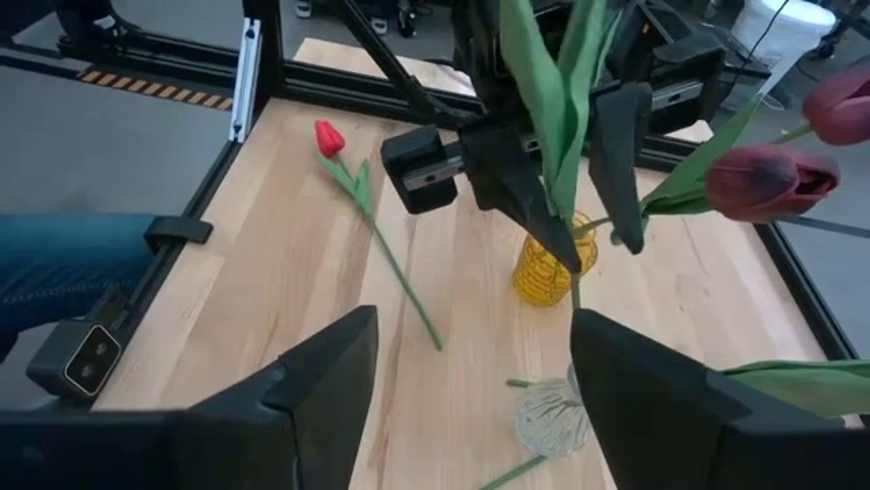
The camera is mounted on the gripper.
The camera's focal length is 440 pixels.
(1) Cropping slivers off the image's upper edge, which object is lost sooner, the leaf near x=689, y=172 or the green stem near x=536, y=460?
[A] the green stem
[B] the leaf
Solution: B
(2) Turn the picture upside down. Is the green stem near x=536, y=460 now to the right or left of the leaf near x=689, y=172?
[A] right
[B] left
Solution: A
(3) With only the camera's flash lighting them and equally reflective surfaces, which should I tell someone will look brighter, the green stem near x=536, y=460 or the leaf near x=689, y=172?
[A] the leaf
[B] the green stem
Solution: A
(4) If a portrait-mode effect kept the foreground crisp and blurred the background, which of the leaf near x=689, y=172 or the green stem near x=536, y=460 would end up sharper?
[A] the leaf
[B] the green stem
Solution: A
